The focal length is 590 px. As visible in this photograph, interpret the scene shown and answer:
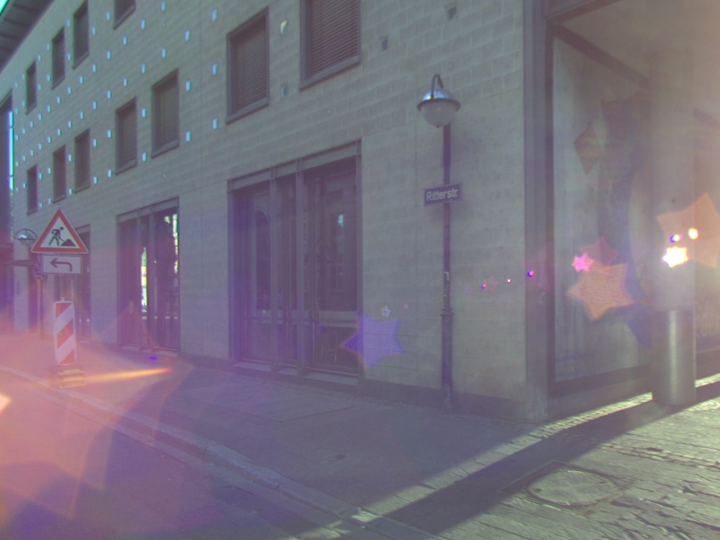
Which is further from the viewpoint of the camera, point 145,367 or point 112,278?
point 112,278

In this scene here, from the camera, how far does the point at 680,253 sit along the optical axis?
6.60m

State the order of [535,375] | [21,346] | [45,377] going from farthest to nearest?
[21,346] > [45,377] > [535,375]

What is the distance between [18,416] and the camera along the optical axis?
828cm

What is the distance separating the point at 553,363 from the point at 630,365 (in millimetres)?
1867

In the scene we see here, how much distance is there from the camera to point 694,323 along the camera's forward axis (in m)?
6.56

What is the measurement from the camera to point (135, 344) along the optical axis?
1516 centimetres

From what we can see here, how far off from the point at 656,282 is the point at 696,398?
4.76 feet

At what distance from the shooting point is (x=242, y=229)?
36.3ft

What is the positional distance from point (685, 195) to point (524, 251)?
236cm

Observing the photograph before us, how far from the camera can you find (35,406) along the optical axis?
9.26 meters

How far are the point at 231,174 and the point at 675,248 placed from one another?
7536mm

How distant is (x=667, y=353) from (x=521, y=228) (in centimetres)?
361

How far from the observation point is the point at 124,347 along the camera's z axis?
1558 cm

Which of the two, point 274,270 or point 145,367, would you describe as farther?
point 145,367

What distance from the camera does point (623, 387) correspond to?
22.8 ft

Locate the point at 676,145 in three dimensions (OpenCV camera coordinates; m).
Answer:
(3.78, -1.45, 6.73)

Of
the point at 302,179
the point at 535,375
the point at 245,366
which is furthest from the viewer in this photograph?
the point at 245,366

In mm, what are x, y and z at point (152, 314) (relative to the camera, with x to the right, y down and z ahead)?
(-4639, 988, 13844)

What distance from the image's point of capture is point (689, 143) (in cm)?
666

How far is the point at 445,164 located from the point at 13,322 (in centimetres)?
2360

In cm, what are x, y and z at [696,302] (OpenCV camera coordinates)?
(402, 37, 664)

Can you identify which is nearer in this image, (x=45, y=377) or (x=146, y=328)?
(x=45, y=377)
